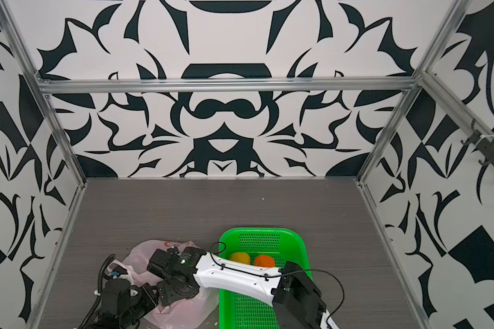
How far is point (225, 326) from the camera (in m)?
0.776
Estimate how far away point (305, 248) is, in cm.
91.6
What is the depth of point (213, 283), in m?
0.625
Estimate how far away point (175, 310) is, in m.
0.815
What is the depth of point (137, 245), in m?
0.958
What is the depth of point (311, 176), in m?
1.291
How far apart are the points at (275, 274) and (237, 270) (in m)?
0.077
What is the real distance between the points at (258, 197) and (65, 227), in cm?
76.6
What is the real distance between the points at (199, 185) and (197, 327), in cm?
61.1
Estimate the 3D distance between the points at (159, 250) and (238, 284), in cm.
23.0
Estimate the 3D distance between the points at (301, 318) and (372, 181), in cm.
93.5
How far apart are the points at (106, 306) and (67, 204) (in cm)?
68.4
